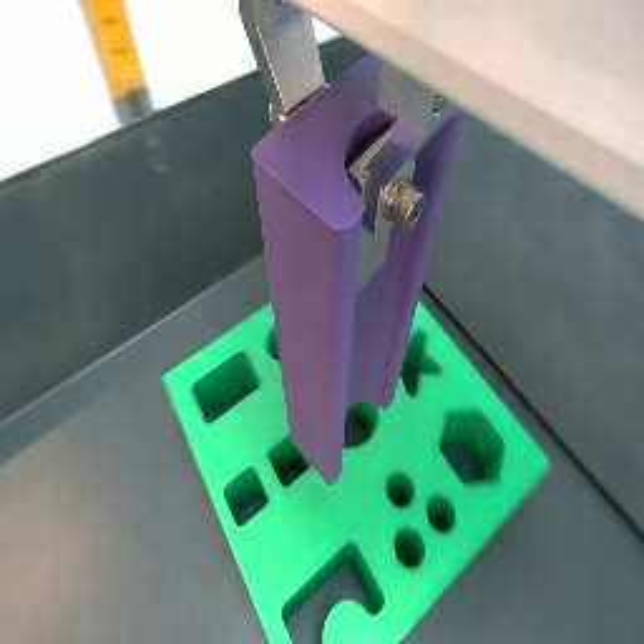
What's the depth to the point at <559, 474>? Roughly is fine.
The point at <559, 474> sits about 35 centimeters away.

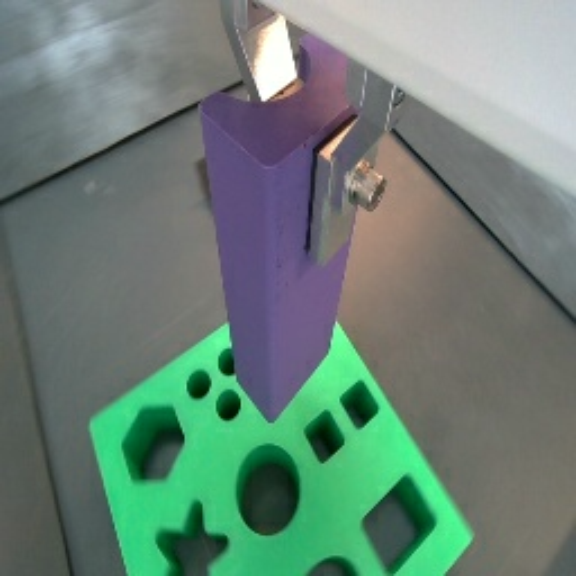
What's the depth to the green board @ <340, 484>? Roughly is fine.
The green board @ <340, 484> sits about 28 centimeters away.

